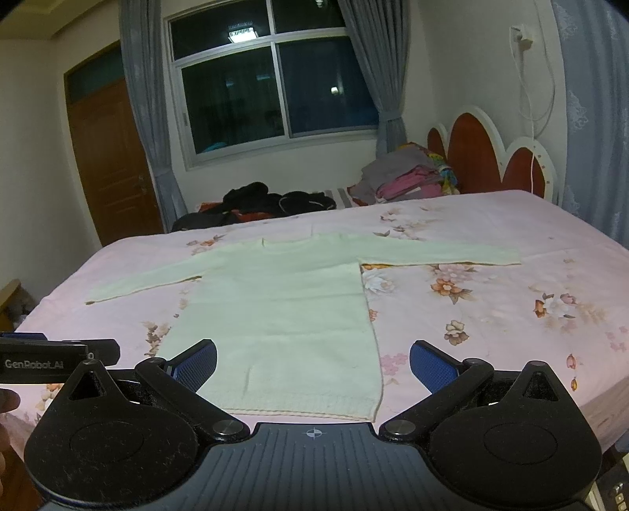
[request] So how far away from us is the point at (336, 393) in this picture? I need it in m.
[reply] The depth is 0.354m.
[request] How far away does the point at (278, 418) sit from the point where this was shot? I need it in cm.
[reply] It's about 32.7cm away.
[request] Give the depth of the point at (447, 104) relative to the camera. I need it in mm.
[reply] About 1766mm from the camera.
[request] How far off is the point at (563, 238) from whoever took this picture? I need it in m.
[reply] Roughly 0.605m from the viewpoint.
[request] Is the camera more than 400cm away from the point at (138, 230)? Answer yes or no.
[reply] no
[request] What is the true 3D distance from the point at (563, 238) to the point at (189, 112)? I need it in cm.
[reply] 260.8cm
